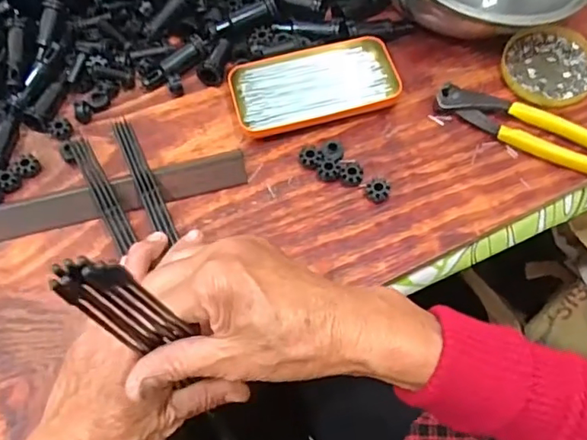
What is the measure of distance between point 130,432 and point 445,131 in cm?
34.4

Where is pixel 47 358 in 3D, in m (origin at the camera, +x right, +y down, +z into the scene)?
(-0.180, 0.102, 0.413)

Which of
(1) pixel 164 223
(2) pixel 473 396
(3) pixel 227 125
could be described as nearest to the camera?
(2) pixel 473 396

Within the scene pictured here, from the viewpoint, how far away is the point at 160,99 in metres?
0.526

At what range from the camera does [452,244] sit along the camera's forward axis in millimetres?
445

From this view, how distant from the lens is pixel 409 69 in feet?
1.719

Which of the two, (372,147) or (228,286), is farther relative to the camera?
(372,147)

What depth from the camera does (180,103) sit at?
1.707ft

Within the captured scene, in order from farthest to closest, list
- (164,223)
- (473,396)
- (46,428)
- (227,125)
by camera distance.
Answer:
(227,125), (164,223), (46,428), (473,396)

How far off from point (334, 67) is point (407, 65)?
70 millimetres

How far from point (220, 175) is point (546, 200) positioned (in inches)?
10.65

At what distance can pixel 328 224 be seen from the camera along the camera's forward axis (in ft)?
1.484

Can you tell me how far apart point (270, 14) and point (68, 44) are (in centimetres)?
19.1

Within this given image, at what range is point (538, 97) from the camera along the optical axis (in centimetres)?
49.7

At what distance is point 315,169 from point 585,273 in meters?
0.493

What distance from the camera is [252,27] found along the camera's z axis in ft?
1.753

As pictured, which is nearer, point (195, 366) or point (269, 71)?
point (195, 366)

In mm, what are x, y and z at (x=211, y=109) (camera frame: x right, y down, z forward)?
(-75, -102, 517)

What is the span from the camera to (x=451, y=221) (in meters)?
0.449

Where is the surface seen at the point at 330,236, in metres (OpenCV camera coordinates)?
(0.030, 0.013, 0.448)

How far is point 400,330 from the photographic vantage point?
11.30 inches

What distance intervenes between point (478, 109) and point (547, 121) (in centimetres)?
5.9

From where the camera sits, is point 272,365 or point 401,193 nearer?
point 272,365
